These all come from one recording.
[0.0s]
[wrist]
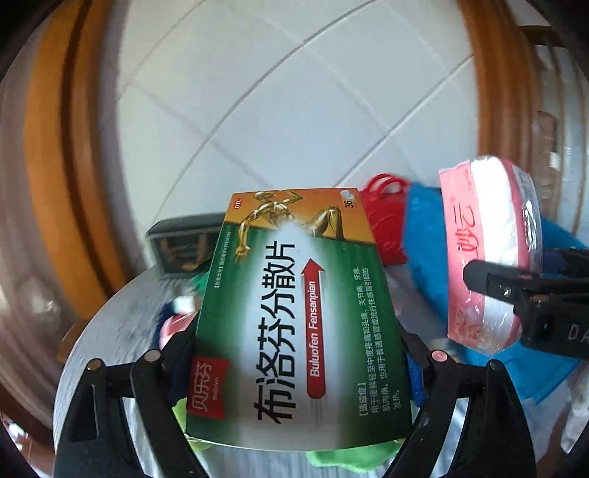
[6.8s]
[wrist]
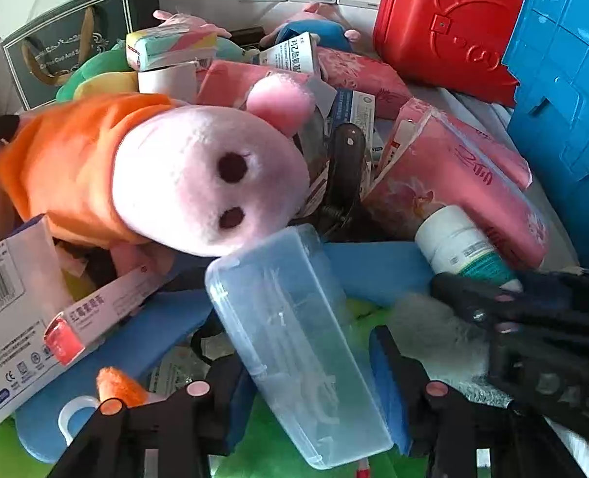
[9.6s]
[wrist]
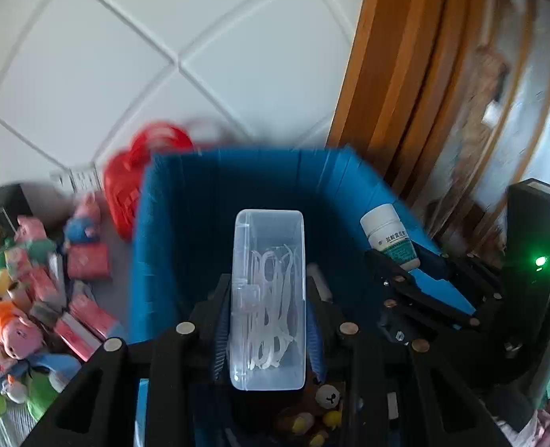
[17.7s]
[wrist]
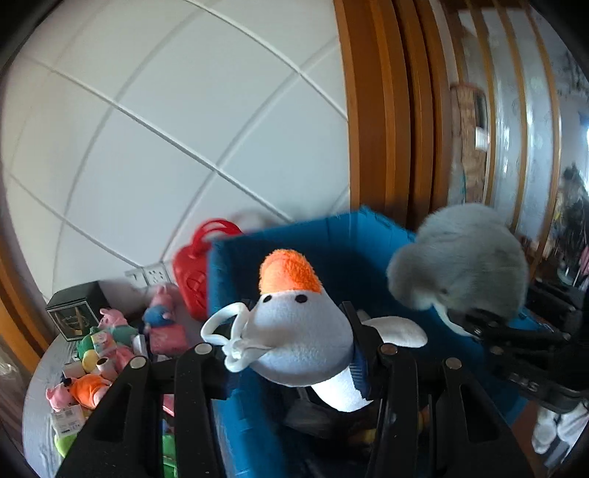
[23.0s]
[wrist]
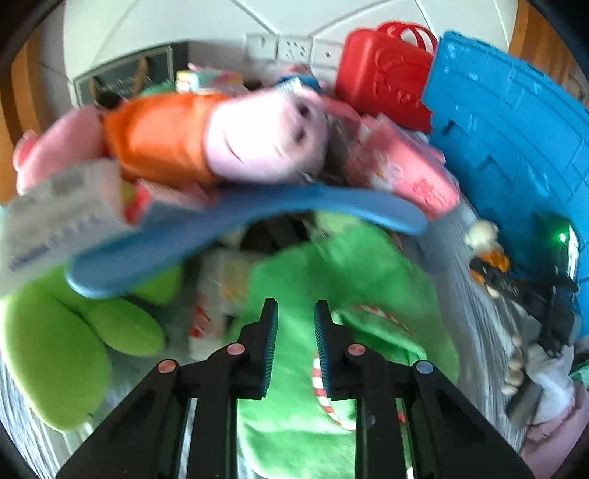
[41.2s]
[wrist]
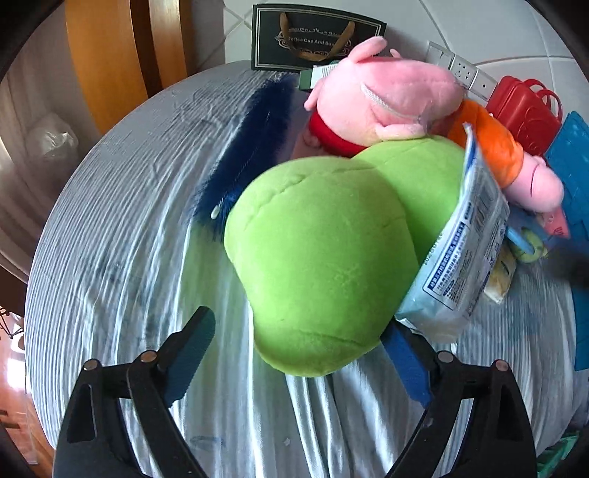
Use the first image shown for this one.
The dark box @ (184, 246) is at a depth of 24.6 in.
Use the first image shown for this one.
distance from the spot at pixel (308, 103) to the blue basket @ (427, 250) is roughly 20.9 in
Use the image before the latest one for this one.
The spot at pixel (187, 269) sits 6.6 in from the camera.
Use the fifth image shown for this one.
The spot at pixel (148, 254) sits 3.9 in from the camera.
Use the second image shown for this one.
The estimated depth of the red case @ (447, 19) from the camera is 11.2 in.
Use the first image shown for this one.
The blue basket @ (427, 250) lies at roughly 18.7 in from the camera.
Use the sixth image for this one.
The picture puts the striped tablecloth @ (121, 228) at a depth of 7.2 in.
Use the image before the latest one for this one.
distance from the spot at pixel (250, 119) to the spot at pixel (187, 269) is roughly 4.8 in
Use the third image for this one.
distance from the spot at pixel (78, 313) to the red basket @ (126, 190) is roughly 11.0 in
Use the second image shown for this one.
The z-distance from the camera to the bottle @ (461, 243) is 4.8 in.
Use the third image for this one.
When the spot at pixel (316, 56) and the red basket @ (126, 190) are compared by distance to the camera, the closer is the red basket @ (126, 190).
